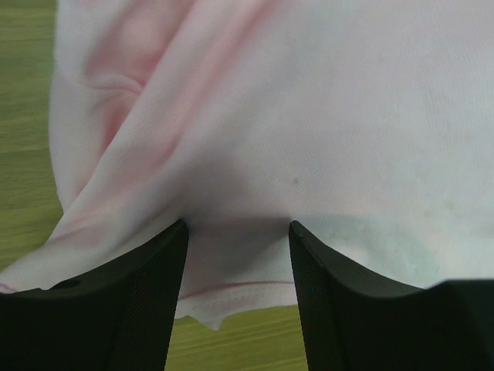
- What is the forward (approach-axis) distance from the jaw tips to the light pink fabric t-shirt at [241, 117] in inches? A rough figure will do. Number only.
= 1
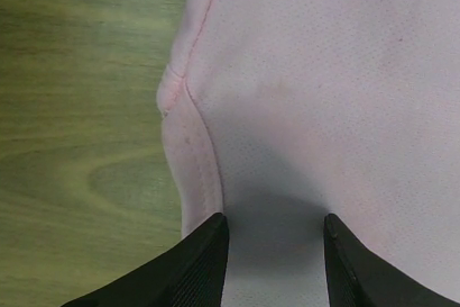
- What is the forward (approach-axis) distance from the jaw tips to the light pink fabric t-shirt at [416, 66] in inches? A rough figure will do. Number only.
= 1
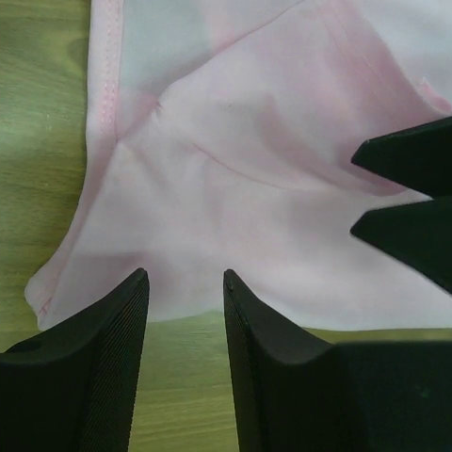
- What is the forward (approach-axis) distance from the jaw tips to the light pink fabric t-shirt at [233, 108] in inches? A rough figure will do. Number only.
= 3
